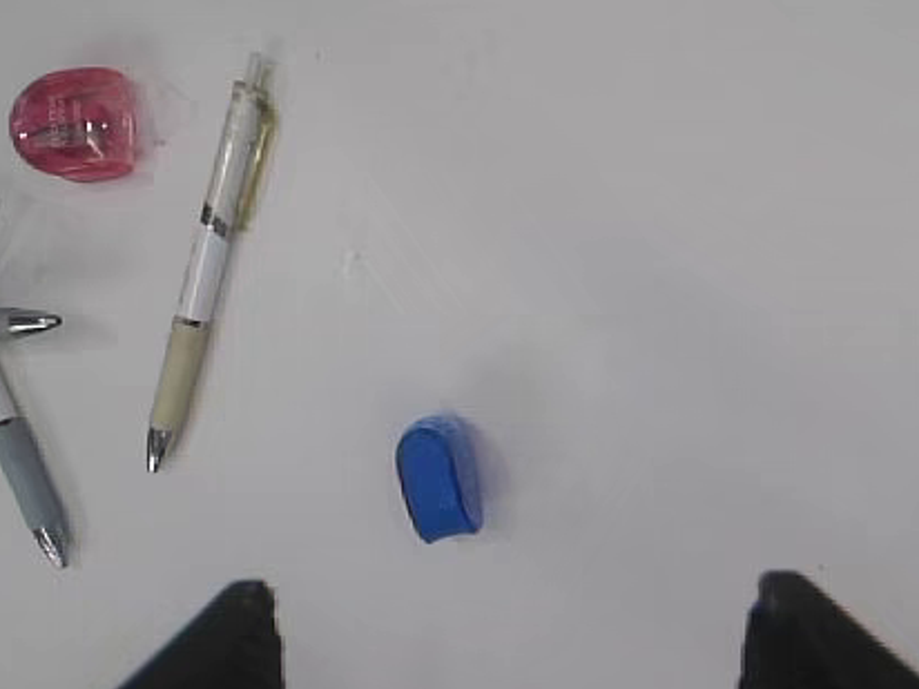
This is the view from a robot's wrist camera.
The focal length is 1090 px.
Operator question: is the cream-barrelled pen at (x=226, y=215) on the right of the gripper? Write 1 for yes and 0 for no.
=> 0
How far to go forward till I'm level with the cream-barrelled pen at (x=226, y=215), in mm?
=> Approximately 269 millimetres.
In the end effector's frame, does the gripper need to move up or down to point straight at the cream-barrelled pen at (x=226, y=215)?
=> Shift down.
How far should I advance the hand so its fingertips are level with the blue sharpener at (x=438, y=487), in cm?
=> Estimated 19.6 centimetres.
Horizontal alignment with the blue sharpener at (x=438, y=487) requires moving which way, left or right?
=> I'm going with left.
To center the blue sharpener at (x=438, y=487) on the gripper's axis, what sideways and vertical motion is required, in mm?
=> It's 17 millimetres to the left and 98 millimetres down in the gripper's frame.
